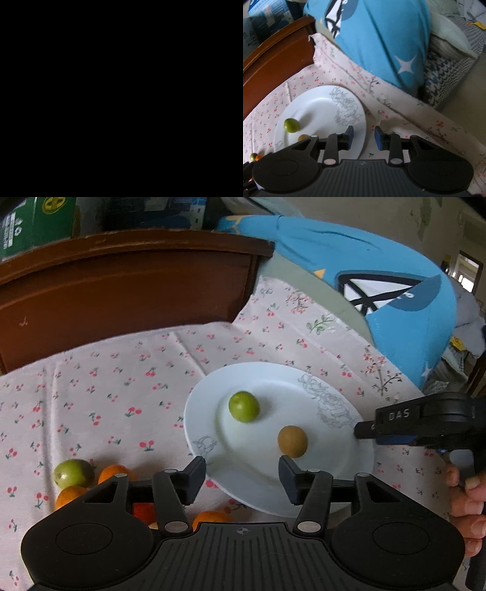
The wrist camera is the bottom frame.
Operator: How distant is the green apple seen at <73, 473> from the brown wooden board seen at <121, 287> in mm? Tell me briefly.
Robot: 248 mm or so.
Operator: How distant is the blue cushion seen at <395, 318> from the cherry-print cloth seen at <121, 378> in mm? Tell me briefly.
Robot: 325 mm or so.
Operator: How distant is the brown fruit seen at <292, 441> from the green fruit seen at <244, 406> in mm? Tell me briefly.
Robot: 55 mm or so.
Operator: To grasp the green fruit seen at <244, 406>, what opening width is needed in mm? Tell me briefly.
Robot: I'd estimate 32 mm.
Operator: depth of the cherry-print cloth seen at <121, 378>
(Unit: mm) Tell me briefly.
Robot: Estimated at 241 mm.
